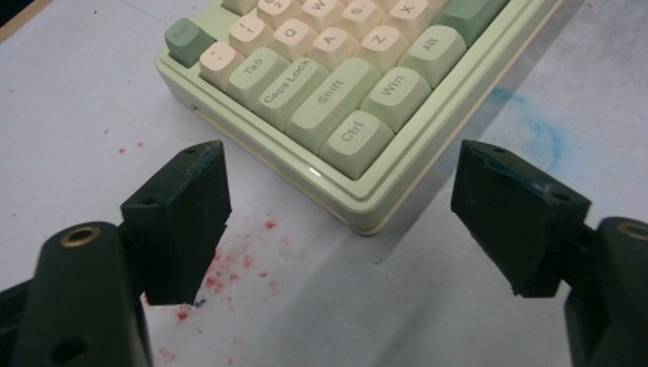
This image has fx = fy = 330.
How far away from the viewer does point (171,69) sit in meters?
0.162 meters
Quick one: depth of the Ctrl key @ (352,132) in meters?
0.116 meters
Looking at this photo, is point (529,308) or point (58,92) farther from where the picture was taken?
point (58,92)
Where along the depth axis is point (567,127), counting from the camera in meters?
0.125 meters
